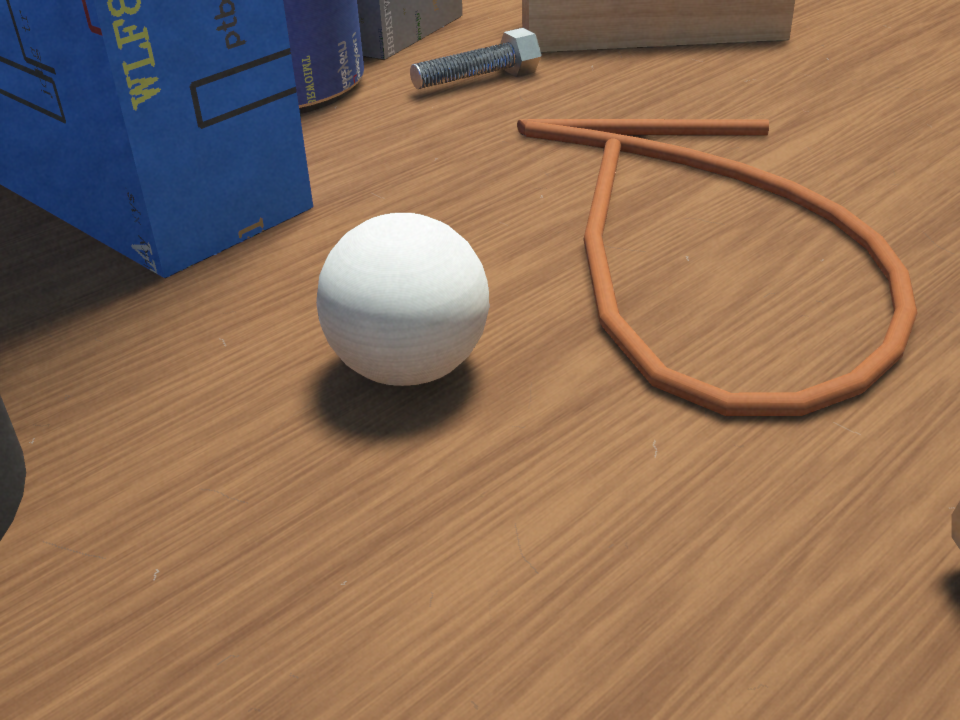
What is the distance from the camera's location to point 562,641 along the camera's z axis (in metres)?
0.18

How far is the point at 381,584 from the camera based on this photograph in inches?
7.50

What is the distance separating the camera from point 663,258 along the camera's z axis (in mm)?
284

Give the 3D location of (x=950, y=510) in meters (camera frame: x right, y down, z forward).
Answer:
(0.094, 0.030, 0.201)

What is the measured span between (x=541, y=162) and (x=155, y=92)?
0.13 m

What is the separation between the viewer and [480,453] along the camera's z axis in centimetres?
22.0

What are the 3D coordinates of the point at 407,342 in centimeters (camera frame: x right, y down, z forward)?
(-1.6, -0.4, 21.7)

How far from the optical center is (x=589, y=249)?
0.28 meters

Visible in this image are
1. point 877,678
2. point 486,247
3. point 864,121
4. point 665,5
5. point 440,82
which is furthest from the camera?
point 665,5

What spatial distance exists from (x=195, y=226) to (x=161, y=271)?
0.02 m

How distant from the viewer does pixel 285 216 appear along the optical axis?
0.31 m

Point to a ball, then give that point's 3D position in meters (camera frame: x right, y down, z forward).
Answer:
(402, 299), at (-0.016, -0.013, 0.214)

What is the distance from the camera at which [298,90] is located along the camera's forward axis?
37.1 cm

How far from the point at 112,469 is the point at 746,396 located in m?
0.14

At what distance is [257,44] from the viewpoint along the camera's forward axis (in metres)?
0.28

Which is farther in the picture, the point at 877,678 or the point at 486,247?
the point at 486,247

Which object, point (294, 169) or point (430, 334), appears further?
point (294, 169)

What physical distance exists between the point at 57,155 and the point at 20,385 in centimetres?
8.3
